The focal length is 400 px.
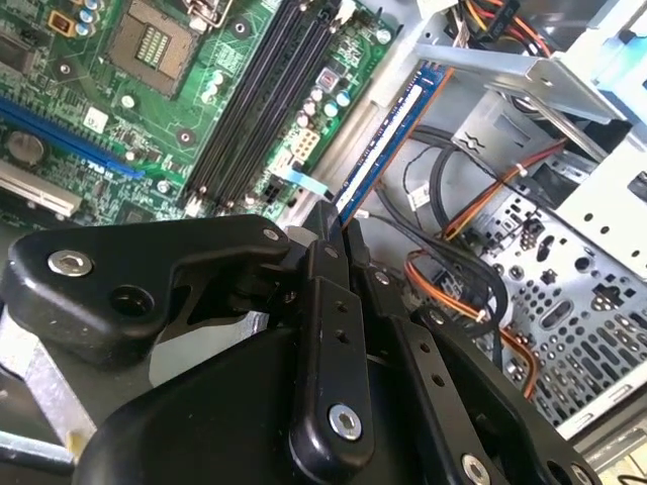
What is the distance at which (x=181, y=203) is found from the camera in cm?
26.3

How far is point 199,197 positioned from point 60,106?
9.9 cm

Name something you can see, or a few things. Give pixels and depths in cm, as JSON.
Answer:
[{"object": "ram", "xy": [389, 139], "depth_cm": 14.5}]

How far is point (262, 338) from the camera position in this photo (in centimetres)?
8.1

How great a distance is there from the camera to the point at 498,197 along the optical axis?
31.3 centimetres

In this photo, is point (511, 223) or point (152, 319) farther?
point (511, 223)

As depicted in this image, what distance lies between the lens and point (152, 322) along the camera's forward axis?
0.067m

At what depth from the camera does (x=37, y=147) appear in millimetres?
249

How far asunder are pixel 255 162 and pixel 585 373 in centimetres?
22.6

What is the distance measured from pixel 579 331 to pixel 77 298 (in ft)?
0.793

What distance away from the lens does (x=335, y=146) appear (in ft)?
0.920

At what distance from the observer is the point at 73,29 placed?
8.73 inches

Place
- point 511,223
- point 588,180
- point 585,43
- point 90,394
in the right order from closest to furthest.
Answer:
1. point 90,394
2. point 585,43
3. point 588,180
4. point 511,223

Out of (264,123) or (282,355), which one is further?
(264,123)

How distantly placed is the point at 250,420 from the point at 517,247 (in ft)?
0.889

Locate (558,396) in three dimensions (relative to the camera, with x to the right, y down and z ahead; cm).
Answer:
(12.6, 8.3, 21.2)

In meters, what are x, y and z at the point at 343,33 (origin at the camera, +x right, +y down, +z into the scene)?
(0.012, -0.125, 0.238)

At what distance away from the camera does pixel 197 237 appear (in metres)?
0.093
